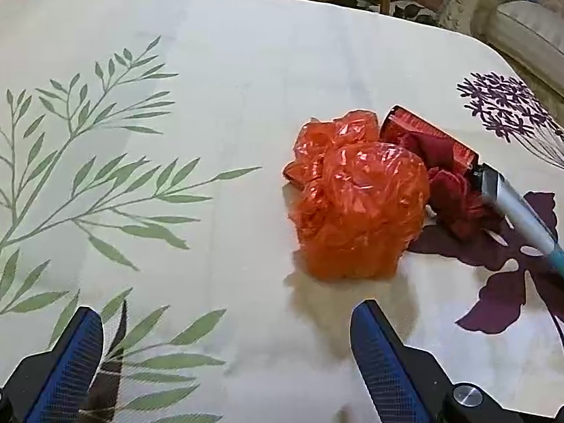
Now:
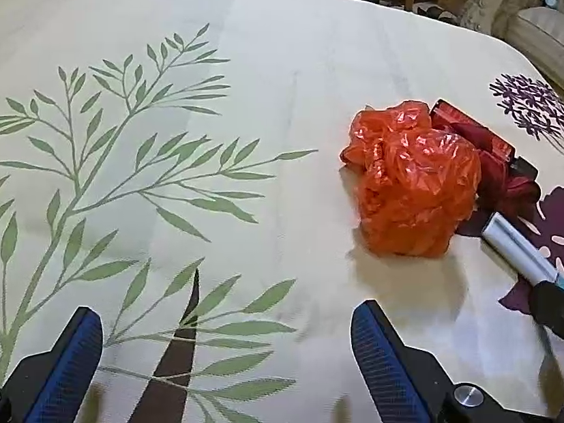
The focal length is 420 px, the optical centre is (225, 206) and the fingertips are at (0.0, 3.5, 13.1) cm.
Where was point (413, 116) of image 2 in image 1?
[358, 128]
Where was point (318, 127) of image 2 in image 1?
[263, 142]
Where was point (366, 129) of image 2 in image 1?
[311, 143]
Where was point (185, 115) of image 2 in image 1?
[126, 136]
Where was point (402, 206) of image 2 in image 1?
[337, 231]
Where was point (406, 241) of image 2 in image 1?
[348, 264]
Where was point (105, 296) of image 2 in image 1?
[36, 327]
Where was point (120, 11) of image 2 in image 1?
[71, 28]
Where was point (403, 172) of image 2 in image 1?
[337, 193]
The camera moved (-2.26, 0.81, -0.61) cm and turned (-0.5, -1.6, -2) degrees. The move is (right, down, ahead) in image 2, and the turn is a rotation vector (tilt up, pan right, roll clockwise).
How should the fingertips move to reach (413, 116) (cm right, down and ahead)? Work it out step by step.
Same point in image 1: (358, 128)
Lens distortion: too large to triangulate
Depth by eye ≈ 17.0 cm
Right of the camera ≈ 8.4 cm
Down from the camera ≈ -4.0 cm
Offset = (right, down, depth) - fingertips = (8.4, -4.0, 17.0) - (0.0, 3.5, 13.1) = (8.4, -7.5, 3.9) cm
Between the fingers? no
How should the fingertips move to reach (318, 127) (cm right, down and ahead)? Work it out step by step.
Same point in image 1: (263, 142)
Lens distortion: small
Corrected for the turn = (263, 142) rotated by (0.5, 1.6, 2) degrees = (277, 140)
Shift in x = 277 - 318 = -41 px
Pixels from centre = 277 - 225 = 52 px
Depth = (focal length × move right - pixels from centre × move ahead) / shift = (420 × (-2.26) - 52 × (-0.61)) / (-41) = (-949.2 - (-31.72)) / (-41) = -917.48 / (-41) = 22.4 cm
Right of the camera ≈ 5.1 cm
Down from the camera ≈ -4.4 cm
Offset = (right, down, depth) - fingertips = (5.1, -4.4, 22.4) - (0.0, 3.5, 13.1) = (5.1, -7.9, 9.3) cm
Between the fingers? no
